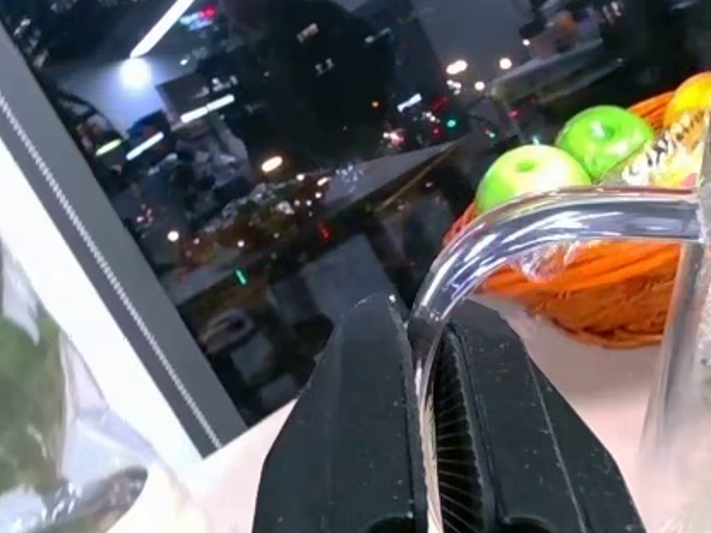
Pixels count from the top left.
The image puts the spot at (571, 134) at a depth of 44.4 centimeters.
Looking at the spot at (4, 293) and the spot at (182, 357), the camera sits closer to the spot at (4, 293).
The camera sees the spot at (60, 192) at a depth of 65.5 centimeters.
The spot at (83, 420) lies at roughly 26.8 centimeters from the camera.
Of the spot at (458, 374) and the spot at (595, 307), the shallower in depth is the spot at (458, 374).
